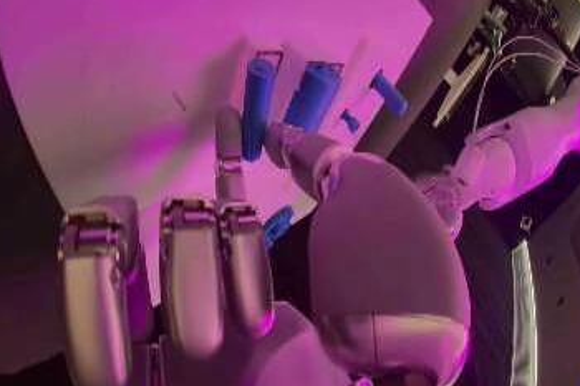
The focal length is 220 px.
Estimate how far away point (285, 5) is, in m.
0.113
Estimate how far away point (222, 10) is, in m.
0.095
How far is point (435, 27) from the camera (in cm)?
26.0
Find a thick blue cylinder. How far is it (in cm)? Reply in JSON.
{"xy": [319, 86], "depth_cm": 13.3}
